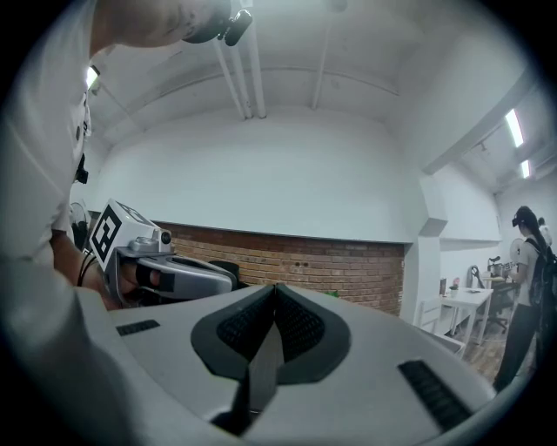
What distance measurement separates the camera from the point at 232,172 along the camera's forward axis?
1.152 metres

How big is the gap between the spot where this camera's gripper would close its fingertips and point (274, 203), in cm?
98.1

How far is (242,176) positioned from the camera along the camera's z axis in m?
1.138

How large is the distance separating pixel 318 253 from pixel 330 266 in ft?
0.521

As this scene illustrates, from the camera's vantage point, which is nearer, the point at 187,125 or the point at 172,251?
the point at 172,251

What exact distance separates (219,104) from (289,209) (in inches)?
69.34

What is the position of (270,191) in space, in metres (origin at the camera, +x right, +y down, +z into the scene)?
(-0.087, -0.242, 1.096)

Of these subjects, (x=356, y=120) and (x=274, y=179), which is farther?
(x=356, y=120)

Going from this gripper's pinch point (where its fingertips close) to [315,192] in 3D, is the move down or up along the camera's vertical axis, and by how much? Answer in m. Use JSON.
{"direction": "up", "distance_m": 0.289}

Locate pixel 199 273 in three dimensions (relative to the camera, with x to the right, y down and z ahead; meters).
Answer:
(-0.079, 0.052, 0.112)

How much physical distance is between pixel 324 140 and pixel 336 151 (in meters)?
0.180

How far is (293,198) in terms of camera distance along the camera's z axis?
1078 mm

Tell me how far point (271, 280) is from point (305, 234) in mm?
481

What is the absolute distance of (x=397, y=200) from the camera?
3.486 feet

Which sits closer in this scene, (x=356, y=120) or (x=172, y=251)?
(x=172, y=251)

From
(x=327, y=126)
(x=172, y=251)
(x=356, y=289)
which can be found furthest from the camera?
(x=327, y=126)

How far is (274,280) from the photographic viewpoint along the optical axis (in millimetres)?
1047

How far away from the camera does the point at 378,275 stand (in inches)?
40.37

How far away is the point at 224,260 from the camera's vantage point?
1090mm

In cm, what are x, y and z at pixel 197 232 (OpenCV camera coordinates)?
(-81.2, 12.1, 115.3)

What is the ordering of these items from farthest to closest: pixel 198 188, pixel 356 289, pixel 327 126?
pixel 327 126
pixel 198 188
pixel 356 289

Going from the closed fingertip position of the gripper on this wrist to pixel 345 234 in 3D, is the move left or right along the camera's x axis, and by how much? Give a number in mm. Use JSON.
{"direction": "right", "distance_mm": 536}

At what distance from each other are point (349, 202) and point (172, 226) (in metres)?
1.763

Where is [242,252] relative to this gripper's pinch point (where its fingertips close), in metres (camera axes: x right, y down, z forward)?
(-0.327, 0.232, 1.001)

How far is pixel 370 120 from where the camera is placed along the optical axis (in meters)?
1.377

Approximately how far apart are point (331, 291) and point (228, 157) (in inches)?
62.36

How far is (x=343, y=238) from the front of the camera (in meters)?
0.989
